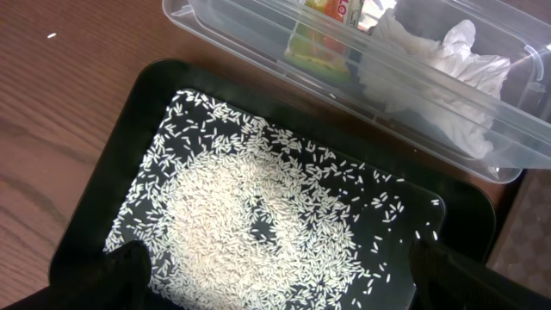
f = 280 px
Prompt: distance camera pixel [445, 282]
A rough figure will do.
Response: 8 cm.

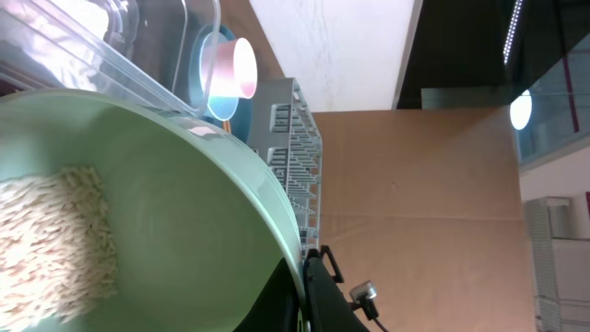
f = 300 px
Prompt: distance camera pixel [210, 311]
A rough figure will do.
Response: 14 cm.

